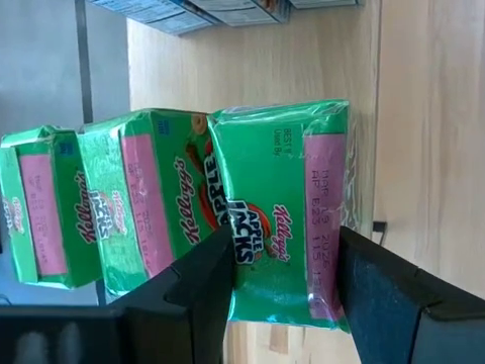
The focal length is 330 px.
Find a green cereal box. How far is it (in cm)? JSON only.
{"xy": [43, 186], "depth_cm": 14.3}
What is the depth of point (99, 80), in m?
1.671
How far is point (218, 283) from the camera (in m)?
0.077
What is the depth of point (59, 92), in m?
1.813
